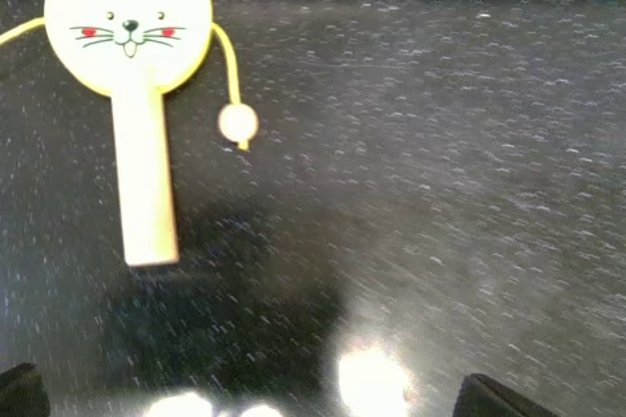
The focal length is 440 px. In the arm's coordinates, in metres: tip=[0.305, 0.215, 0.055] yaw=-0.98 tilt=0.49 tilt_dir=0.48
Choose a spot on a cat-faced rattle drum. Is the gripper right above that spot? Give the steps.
Cat-faced rattle drum: at (108, 52)
Spot straight below the gripper: (245, 332)
Offset right in the picture ≈ -0.047 m
Offset up in the picture ≈ 0.090 m
Picture right, in the arm's axes = (cos(yaw), sin(yaw)) = (cos(-0.98), sin(-0.98)) = (0.557, -0.830)
Picture up, in the arm's axes = (-sin(yaw), cos(yaw)) = (0.830, 0.557)
Move = offset right × picture right + offset up × picture up = -0.047 × (0.557, -0.830) + 0.090 × (0.830, 0.557) = (0.049, 0.089) m
Target = tip + move = (0.305, 0.215) + (0.049, 0.089) = (0.354, 0.304) m
Length of the move = √(0.049² + 0.089²) = 0.102 m
Lined up (within 0.02 m)? 0.102 ≥ 0.02, so no
